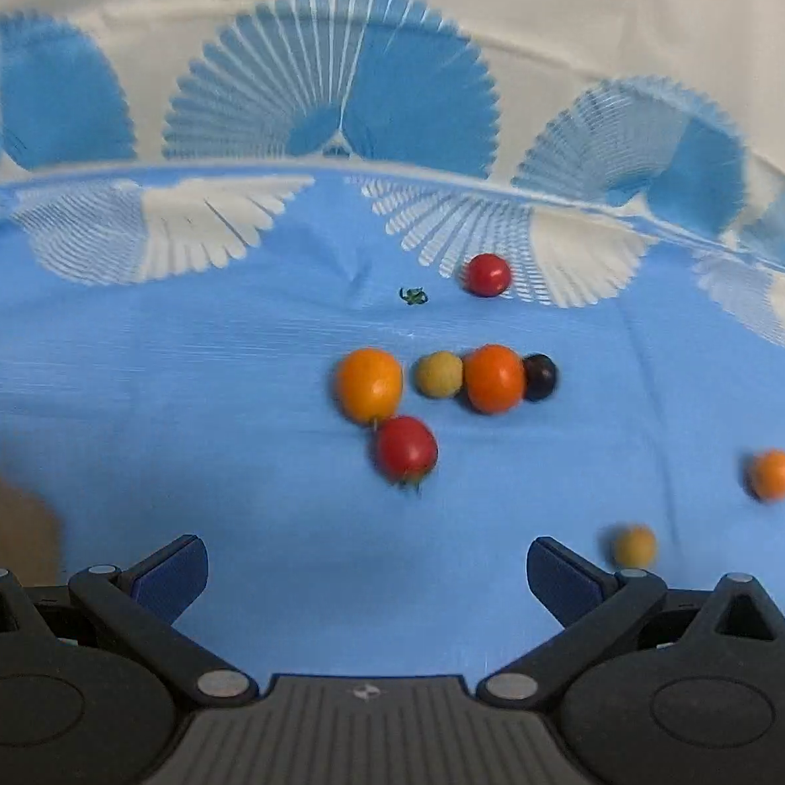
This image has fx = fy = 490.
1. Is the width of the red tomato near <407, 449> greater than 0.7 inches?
yes
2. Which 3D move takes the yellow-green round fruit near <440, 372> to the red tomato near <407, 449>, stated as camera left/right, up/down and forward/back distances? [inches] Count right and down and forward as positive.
[-0.8, +1.6, -1.2]
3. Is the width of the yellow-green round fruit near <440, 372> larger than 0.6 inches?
yes
